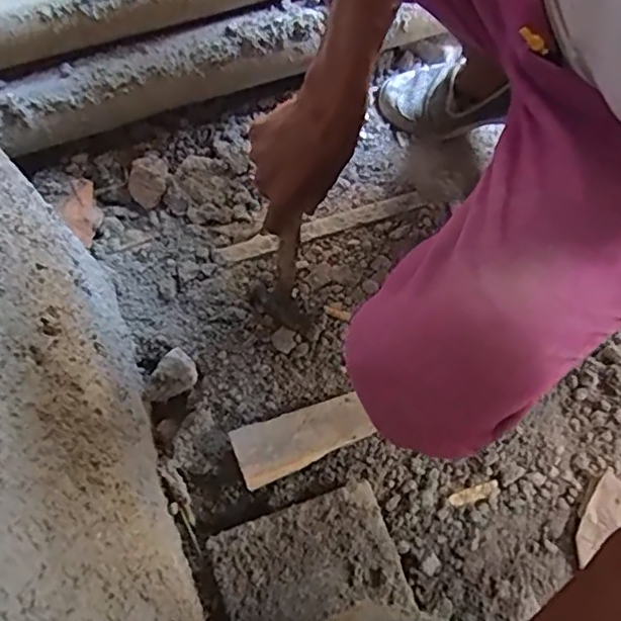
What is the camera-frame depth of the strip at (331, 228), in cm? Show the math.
Edges: (215, 260), (420, 197)
True size across the view ≈ 27.6 cm
Size in pixels = √((420 − 215)² + (260 − 197)²) = 214 px
Focal length ≈ 600 px
Distance from the camera = focal length × true size / size in pixels = 600 × 27.6 / 214 = 77.4 cm
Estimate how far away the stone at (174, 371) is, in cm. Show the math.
Edges: (147, 401), (191, 357)
True size across the view ≈ 7.1 cm
Size in pixels = √((191 − 147)² + (401 − 357)²) = 62 px
Distance from the camera = focal length × true size / size in pixels = 600 × 7.1 / 62 = 68.7 cm
